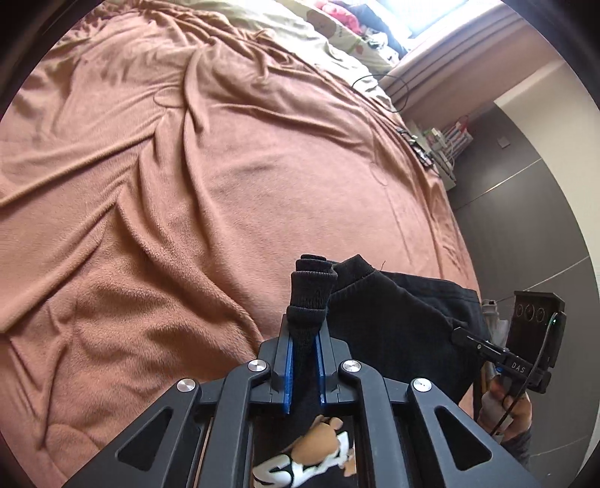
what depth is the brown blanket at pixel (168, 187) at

about 0.162m

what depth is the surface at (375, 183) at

about 0.378m

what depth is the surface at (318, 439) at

about 0.127m

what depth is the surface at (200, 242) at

about 0.160m

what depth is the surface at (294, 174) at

about 0.258m

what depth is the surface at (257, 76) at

about 0.268m

